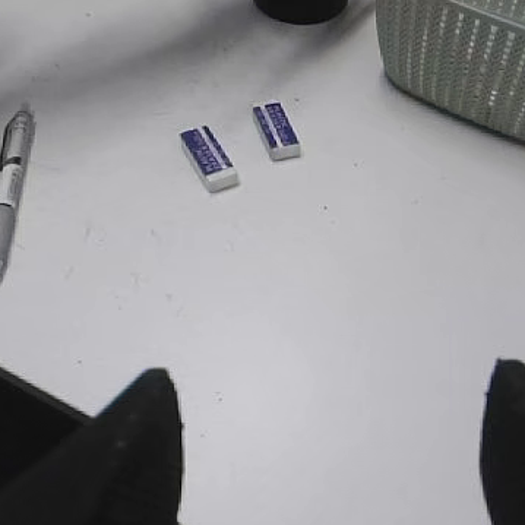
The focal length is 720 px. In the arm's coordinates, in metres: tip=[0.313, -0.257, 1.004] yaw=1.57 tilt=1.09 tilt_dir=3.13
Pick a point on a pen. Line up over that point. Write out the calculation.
Pen: pixel (21, 129)
Where the gripper would land: below the image
Gap right in the image ≈ -0.192 m
Gap up in the image ≈ 0.308 m
Image right, in the arm's axes = (cos(yaw), sin(yaw)) = (cos(1.57), sin(1.57)) = (0.001, 1.000)
Image up, in the arm's axes = (-sin(yaw), cos(yaw)) = (-1.000, 0.001)
Move = gap right · image right + gap up · image up = -0.192 · (0.001, 1.000) + 0.308 · (-1.000, 0.001) = (-0.308, -0.192) m
New position = tip + move = (0.313, -0.257) + (-0.308, -0.192) = (0.005, -0.449) m
Length of the move = √((-0.308)² + (-0.192)²) = 0.363 m
Lined up before moving (within 0.02 m)? 0.363 ≥ 0.02, so no
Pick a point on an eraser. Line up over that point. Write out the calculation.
Eraser: pixel (202, 148)
Where the gripper would land: below the image
Gap right in the image ≈ -0.074 m
Gap up in the image ≈ 0.288 m
Image right, in the arm's axes = (cos(yaw), sin(yaw)) = (cos(1.57), sin(1.57)) = (0.001, 1.000)
Image up, in the arm's axes = (-sin(yaw), cos(yaw)) = (-1.000, 0.001)
Move = gap right · image right + gap up · image up = -0.074 · (0.001, 1.000) + 0.288 · (-1.000, 0.001) = (-0.288, -0.074) m
New position = tip + move = (0.313, -0.257) + (-0.288, -0.074) = (0.025, -0.331) m
Length of the move = √((-0.288)² + (-0.074)²) = 0.297 m
Lined up before moving (within 0.02 m)? 0.297 ≥ 0.02, so no
